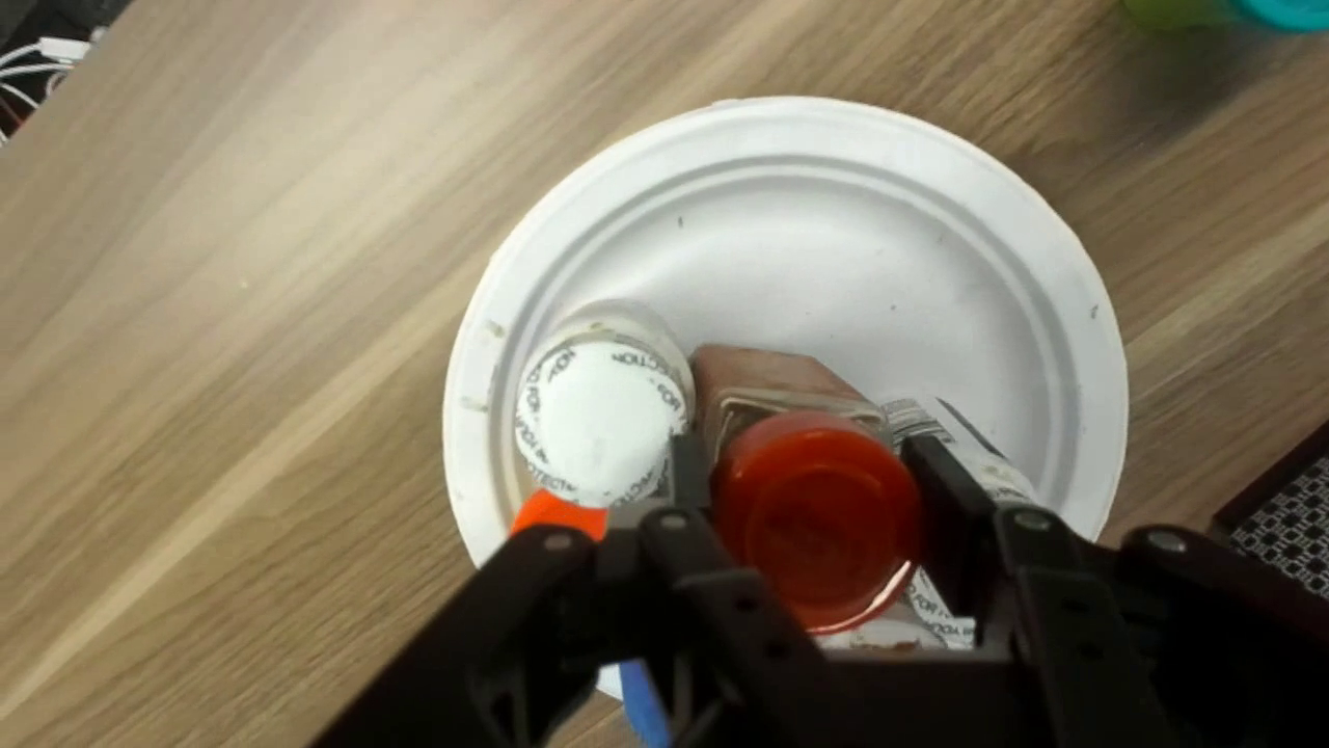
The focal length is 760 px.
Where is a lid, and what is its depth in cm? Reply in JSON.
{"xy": [814, 491], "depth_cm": 14.9}
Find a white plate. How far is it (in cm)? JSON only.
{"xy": [818, 232], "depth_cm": 24.2}
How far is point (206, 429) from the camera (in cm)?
26.3
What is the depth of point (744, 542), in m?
0.150
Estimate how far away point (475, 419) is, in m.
0.237
